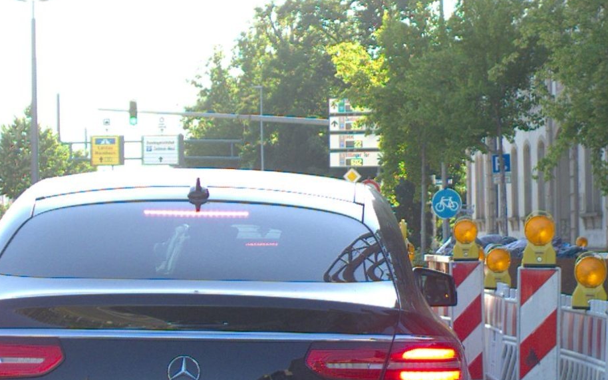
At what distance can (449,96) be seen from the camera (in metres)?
43.5

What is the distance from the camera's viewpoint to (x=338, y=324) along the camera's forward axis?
279 inches

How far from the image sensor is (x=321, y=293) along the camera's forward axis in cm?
719

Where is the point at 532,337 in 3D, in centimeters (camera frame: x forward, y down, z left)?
(1755, 113, -176)

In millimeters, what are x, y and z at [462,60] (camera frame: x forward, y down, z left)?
(43644, -2466, -3032)

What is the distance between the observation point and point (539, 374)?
15.3m

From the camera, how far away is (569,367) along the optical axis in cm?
1529

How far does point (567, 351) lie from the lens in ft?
50.2

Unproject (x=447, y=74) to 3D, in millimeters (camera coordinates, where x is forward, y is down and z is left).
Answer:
(44120, -2220, -2773)

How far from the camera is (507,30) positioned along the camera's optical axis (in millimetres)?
41660

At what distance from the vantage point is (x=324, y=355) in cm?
696

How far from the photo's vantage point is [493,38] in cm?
4193

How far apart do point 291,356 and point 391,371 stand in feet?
1.06
